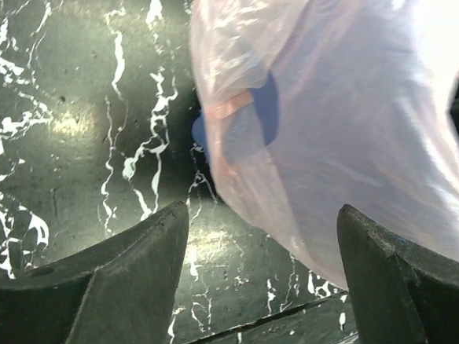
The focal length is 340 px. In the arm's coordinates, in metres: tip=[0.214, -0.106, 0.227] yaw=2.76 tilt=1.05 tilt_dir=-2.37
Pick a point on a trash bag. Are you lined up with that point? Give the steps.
Trash bag: at (334, 55)
Where the gripper would land if it went straight down: (135, 192)
Offset right in the image ≈ 0.015 m
Offset up in the image ≈ 0.062 m
Image right, in the arm's axes = (cos(yaw), sin(yaw)) = (cos(2.76), sin(2.76)) = (-0.928, 0.372)
Image up, in the arm's axes = (-sin(yaw), cos(yaw)) = (-0.372, -0.928)
Move = offset right × image right + offset up × image up = 0.015 × (-0.928, 0.372) + 0.062 × (-0.372, -0.928) = (-0.037, -0.052) m
Goal = tip + move = (0.214, -0.106) + (-0.037, -0.052) = (0.177, -0.158) m
Distance to move = √((-0.037)² + (-0.052)²) = 0.064 m
Lined up (within 0.02 m)? 0.064 ≥ 0.02, so no
